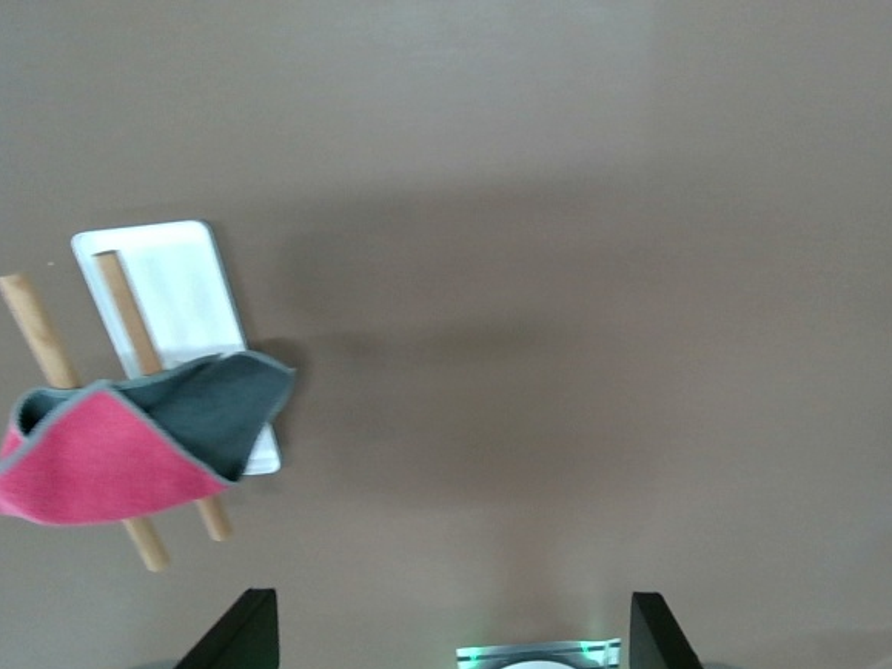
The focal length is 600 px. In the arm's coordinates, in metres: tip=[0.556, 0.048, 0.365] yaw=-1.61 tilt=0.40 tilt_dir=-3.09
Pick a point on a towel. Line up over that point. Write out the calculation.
Towel: at (107, 450)
Where the gripper would land: (464, 244)
Offset right in the image ≈ -0.242 m
Offset up in the image ≈ -0.092 m
Image right, in the arm's axes = (cos(yaw), sin(yaw)) = (cos(-1.61), sin(-1.61)) = (-0.039, -0.999)
Image up, in the arm's axes = (-sin(yaw), cos(yaw)) = (0.999, -0.039)
Move = offset right * image right + offset up * image up = -0.242 * (-0.039, -0.999) + (-0.092) * (0.999, -0.039) = (-0.082, 0.245) m
Target = tip + move = (0.556, 0.048) + (-0.082, 0.245) = (0.474, 0.293) m
Distance to move = sqrt((-0.082)^2 + 0.245^2) = 0.258 m
Lined up to begin with (within 0.02 m)? 0.258 >= 0.02, so no
